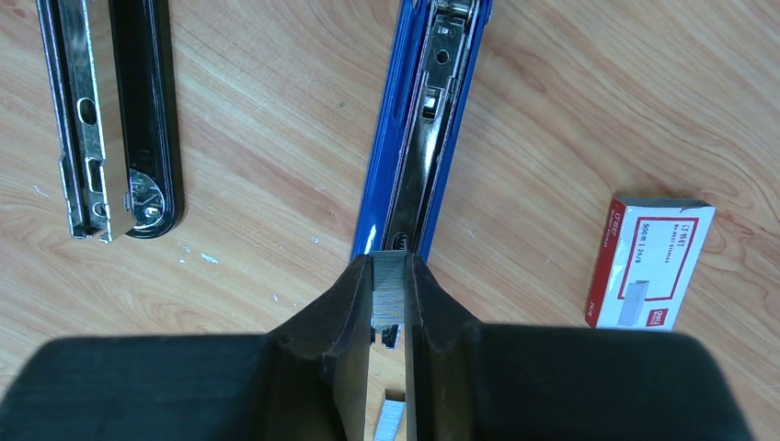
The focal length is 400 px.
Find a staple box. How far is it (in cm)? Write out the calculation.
Pixel: (657, 229)
Endpoints: (600, 251), (690, 275)
Span in pixels = √((690 − 600)² + (275 − 251)²) = 93 px
Real span ≈ 4.2 cm
Distance from the camera = focal length × real span / span in pixels = 400 × 4.2 / 93 = 18.1 cm
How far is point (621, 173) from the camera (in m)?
0.177
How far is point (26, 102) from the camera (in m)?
0.163
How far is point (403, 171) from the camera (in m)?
0.148
